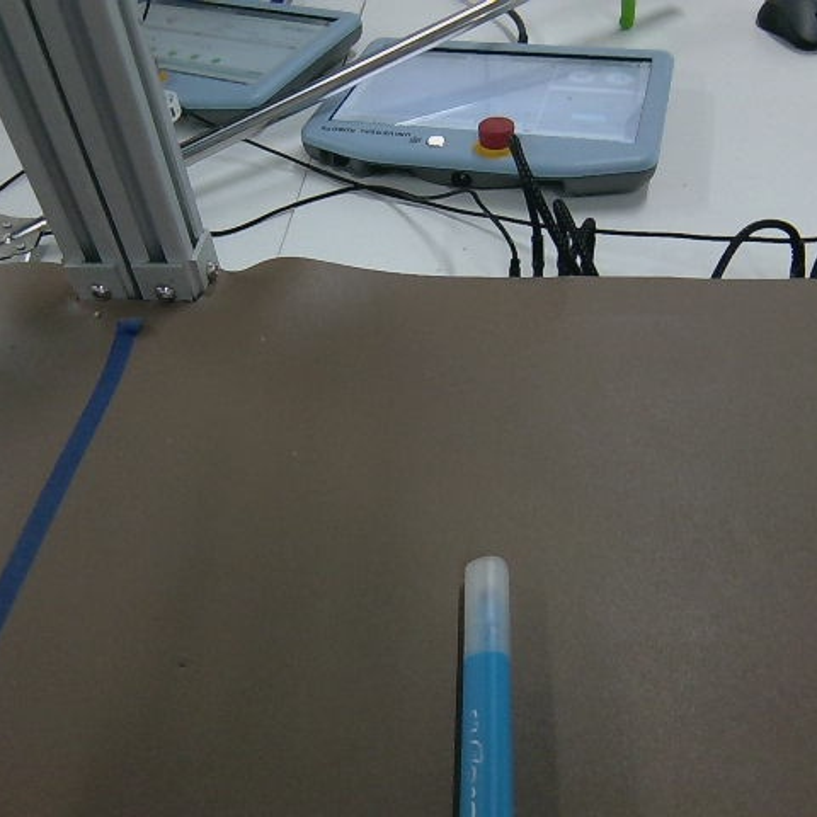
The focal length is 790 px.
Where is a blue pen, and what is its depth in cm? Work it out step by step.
Pixel: (487, 698)
Edge pixels: (462, 686), (509, 686)
Apparent span = 509 - 462 = 47 px
Actual span ≈ 1.5 cm
Depth = focal length · actual span / apparent span = 790 · 1.5 / 47 = 25.2 cm
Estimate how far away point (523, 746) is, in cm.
24.4
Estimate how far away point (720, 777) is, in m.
0.235
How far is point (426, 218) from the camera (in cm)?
62.3
